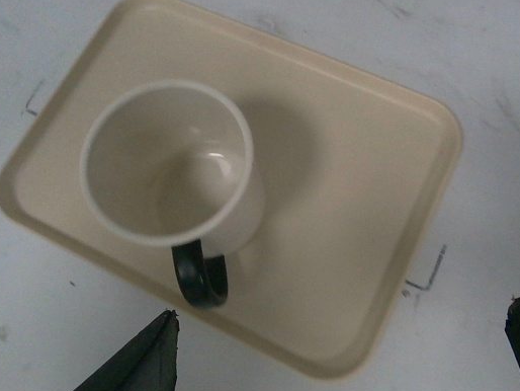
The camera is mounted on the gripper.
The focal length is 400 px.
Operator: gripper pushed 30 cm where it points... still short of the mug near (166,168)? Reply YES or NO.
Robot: NO.
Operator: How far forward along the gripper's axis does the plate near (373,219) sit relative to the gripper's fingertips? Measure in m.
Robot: Looks like 0.181 m.
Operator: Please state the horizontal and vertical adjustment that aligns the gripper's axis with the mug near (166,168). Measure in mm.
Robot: Shift 103 mm left and 46 mm down.
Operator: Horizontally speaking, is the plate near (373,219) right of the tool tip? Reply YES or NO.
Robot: YES.
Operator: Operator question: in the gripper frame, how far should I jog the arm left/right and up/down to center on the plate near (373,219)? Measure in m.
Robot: Go 0.050 m right and 0.076 m down.
